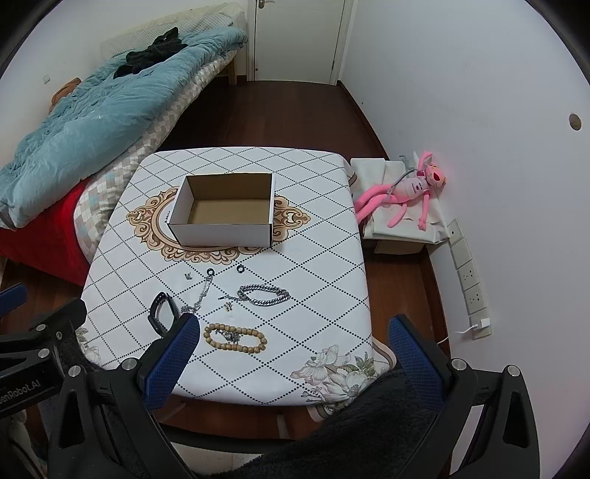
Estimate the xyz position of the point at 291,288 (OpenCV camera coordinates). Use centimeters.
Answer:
(-0.4, 6.4, 37.9)

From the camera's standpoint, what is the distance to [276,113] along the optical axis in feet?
4.903

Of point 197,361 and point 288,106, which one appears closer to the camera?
point 197,361

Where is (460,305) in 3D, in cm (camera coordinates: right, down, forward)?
(61.0, 20.2, 65.2)

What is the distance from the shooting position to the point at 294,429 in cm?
60.2

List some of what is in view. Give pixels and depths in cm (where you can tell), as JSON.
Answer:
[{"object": "black wristband", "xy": [161, 313], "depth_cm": 33.2}, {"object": "thick silver bracelet", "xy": [263, 294]}, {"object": "thin silver chain", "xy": [199, 294]}, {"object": "door", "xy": [299, 37]}, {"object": "pink plush toy", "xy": [405, 191], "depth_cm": 81.2}, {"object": "wooden bead bracelet", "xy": [235, 338]}]

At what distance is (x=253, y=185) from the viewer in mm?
433

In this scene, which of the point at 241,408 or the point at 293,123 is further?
the point at 293,123

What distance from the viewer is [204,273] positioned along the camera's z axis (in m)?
0.378

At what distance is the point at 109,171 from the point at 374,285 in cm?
101.2

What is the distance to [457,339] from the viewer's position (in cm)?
63.7

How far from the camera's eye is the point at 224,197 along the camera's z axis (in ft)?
1.494

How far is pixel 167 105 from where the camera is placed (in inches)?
24.47

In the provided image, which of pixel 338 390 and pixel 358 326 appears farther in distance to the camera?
pixel 358 326

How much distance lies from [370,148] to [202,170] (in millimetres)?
1253

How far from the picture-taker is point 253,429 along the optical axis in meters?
0.589

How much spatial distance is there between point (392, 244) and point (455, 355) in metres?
0.515

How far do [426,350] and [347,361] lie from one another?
290 mm
